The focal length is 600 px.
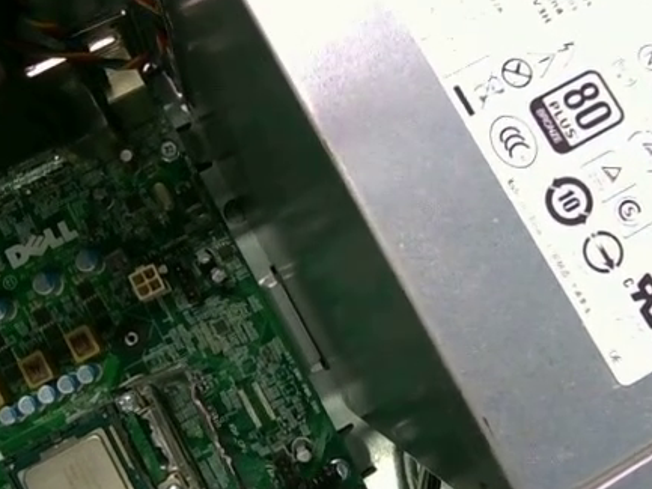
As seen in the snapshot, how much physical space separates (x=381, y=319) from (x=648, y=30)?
0.059 meters

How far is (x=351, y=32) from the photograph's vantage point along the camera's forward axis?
85 mm

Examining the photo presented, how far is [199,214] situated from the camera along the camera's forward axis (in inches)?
8.62

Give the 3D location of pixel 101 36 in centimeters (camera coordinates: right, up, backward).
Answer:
(-7.3, 6.8, -18.9)

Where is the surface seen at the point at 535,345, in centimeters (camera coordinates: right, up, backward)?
(2.8, -1.3, -8.2)

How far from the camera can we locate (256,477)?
0.684 ft

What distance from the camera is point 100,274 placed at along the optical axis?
21.0 centimetres

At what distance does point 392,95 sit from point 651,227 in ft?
0.132

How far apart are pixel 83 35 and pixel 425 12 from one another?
0.136m

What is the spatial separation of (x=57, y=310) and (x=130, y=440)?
0.053 meters

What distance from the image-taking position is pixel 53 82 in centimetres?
18.2

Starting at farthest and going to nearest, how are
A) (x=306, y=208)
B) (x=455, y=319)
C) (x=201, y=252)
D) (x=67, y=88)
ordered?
1. (x=201, y=252)
2. (x=67, y=88)
3. (x=306, y=208)
4. (x=455, y=319)

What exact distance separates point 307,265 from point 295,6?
77 mm

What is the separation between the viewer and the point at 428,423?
0.109m

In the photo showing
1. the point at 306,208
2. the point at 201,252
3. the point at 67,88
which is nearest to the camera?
the point at 306,208

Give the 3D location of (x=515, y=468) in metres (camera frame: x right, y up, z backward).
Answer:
(0.025, -0.029, -0.079)

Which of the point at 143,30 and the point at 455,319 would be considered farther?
the point at 143,30

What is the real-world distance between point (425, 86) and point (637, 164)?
0.032 meters

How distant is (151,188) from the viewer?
0.714 feet

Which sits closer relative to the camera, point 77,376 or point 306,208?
point 306,208

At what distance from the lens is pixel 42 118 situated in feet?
0.495

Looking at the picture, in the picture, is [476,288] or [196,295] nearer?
[476,288]

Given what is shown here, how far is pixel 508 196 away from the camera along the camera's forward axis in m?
0.085
